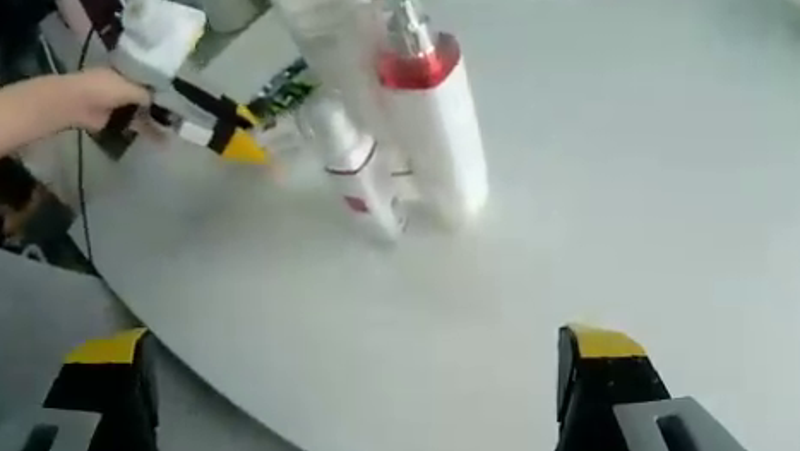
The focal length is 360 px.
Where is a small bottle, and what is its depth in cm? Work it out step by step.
Position in the image: (353, 162)
Endpoints: (332, 180), (380, 153)
Span in the image = sqrt((380 - 332)**2 + (180 - 153)**2) = 55 px
Physical span ~ 3.2 cm
Distance from the camera = focal length * physical span / span in the image = 360 * 3.2 / 55 = 20.9 cm
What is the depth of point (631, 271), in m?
0.17
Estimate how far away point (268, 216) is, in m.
0.33
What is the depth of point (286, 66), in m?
0.55
